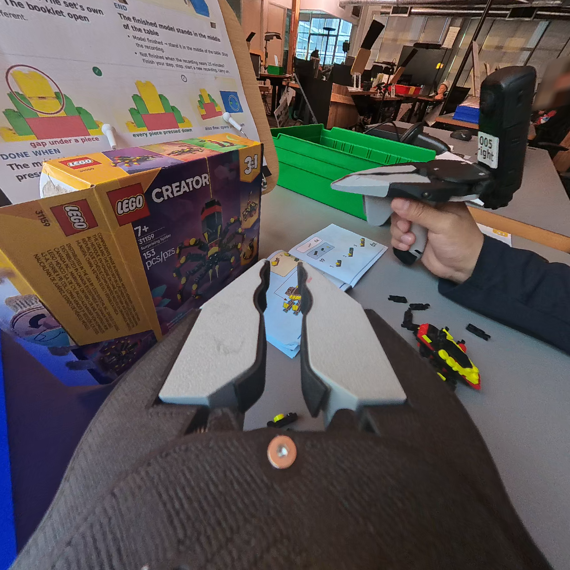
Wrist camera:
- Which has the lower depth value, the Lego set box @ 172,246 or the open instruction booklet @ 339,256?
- The Lego set box, it seems.
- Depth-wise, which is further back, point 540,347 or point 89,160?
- Point 540,347 is farther.
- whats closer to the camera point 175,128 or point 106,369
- It's point 106,369.
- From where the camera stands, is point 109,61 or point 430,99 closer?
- Point 109,61 is closer to the camera.
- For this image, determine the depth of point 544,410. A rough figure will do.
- Estimated at 21 centimetres.
